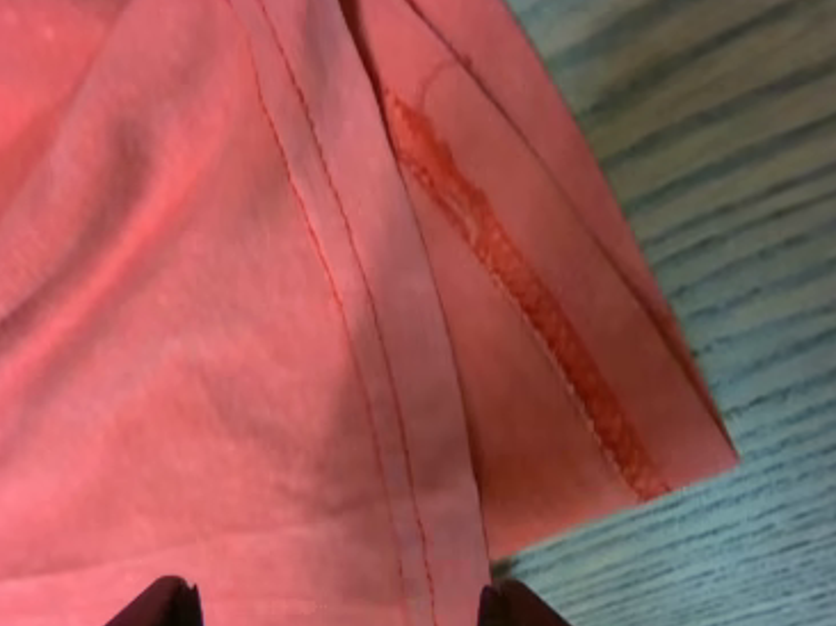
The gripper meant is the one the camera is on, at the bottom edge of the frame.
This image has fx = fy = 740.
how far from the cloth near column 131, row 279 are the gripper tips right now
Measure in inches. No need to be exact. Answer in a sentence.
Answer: The straight-line distance between the gripper tips and the cloth near column 131, row 279 is 3 in.
